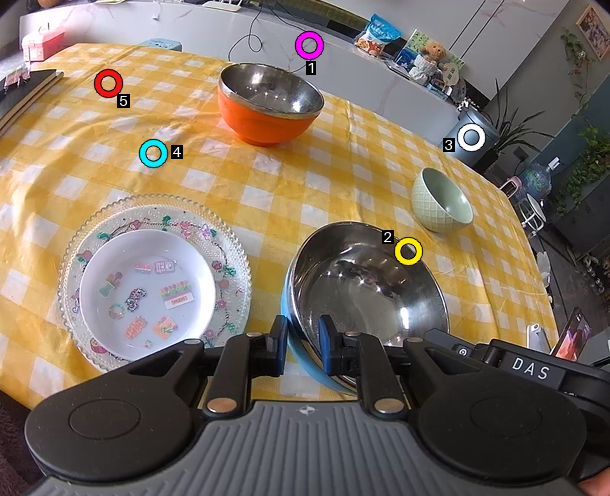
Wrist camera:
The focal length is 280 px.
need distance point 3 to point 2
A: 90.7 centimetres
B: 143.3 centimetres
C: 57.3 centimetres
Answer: B
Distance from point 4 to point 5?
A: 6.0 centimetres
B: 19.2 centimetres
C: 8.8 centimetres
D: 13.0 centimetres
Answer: B
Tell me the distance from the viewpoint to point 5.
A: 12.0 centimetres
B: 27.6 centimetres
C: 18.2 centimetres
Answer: B
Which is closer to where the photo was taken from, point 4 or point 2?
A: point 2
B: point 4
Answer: A
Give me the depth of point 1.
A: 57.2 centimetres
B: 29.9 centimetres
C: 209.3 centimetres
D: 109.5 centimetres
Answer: D
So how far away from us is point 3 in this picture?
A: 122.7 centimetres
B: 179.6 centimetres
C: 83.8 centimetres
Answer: A
